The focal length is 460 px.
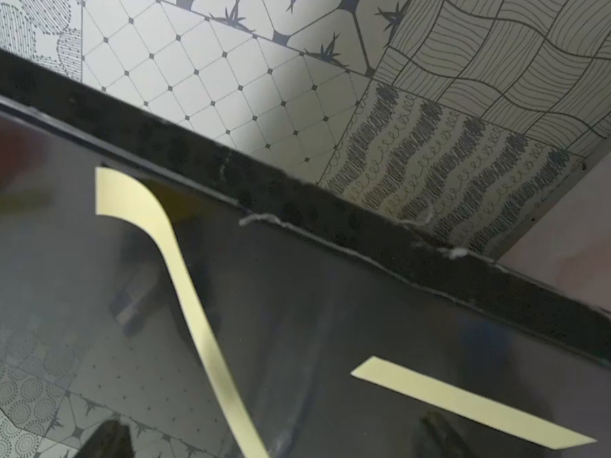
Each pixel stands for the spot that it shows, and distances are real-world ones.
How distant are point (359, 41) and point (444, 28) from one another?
0.282 ft

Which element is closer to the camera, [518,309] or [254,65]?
[518,309]

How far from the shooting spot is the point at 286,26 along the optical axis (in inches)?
18.75

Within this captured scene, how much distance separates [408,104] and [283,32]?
166 millimetres

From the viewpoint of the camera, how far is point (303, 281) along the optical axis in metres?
0.118

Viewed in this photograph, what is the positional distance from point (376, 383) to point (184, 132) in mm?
106

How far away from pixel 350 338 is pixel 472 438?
3.18 inches

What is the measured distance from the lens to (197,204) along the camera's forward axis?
101mm

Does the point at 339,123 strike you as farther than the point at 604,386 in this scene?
Yes

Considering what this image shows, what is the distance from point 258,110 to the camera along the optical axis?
21.95 inches

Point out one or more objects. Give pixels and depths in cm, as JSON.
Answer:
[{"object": "curled yellow sticky note", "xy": [184, 288], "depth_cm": 13.4}]

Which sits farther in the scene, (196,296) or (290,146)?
(290,146)

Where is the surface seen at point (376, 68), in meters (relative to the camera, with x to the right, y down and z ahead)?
(0.077, -0.169, 0.505)

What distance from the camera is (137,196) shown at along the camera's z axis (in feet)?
0.338

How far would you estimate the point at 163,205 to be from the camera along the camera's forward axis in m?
0.103

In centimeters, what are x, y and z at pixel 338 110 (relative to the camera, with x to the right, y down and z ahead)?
(3.8, -13.7, 54.8)

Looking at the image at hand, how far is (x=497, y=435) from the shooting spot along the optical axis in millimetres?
176

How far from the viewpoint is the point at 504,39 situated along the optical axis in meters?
0.470
